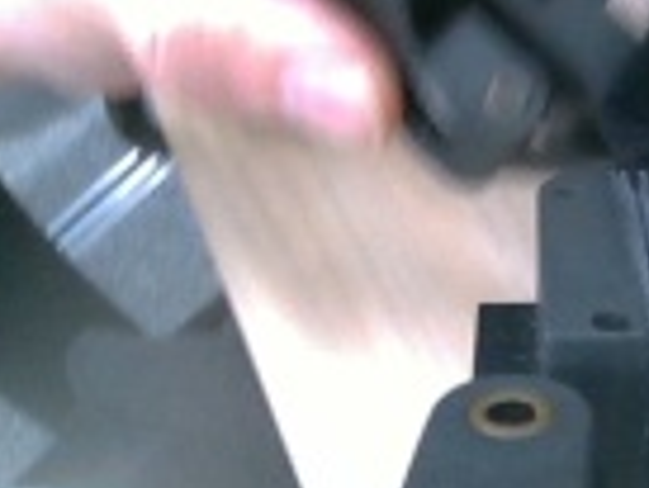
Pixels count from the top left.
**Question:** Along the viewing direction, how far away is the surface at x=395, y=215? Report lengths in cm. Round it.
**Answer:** The surface at x=395, y=215 sits about 21 cm away.

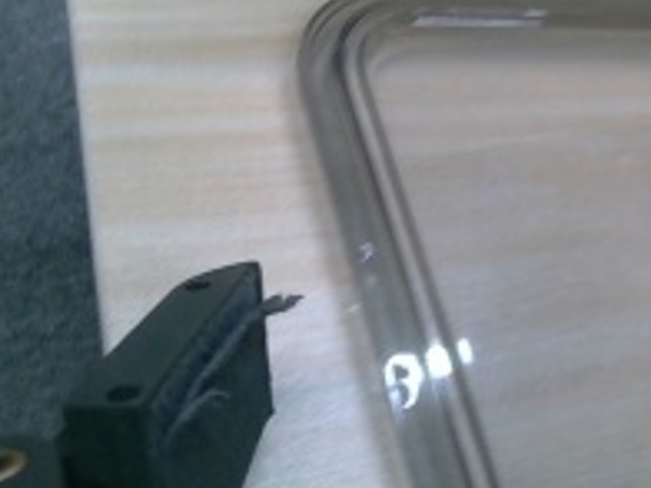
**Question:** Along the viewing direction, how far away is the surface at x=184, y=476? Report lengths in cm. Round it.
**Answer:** The surface at x=184, y=476 sits about 7 cm away.

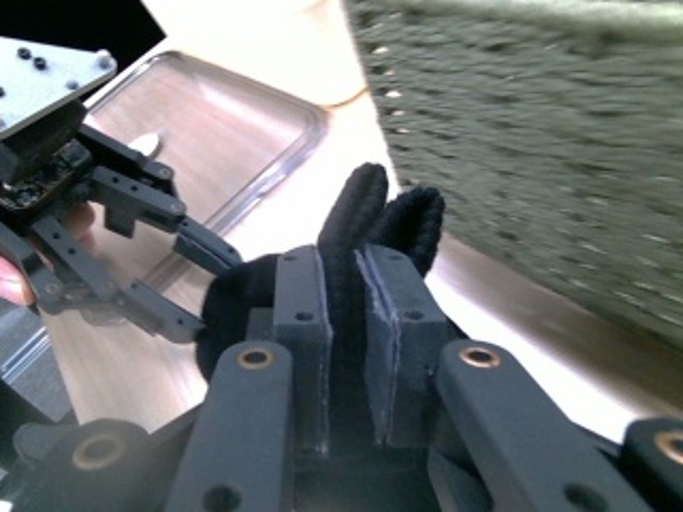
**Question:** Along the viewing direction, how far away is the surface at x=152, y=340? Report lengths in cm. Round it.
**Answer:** The surface at x=152, y=340 sits about 25 cm away.

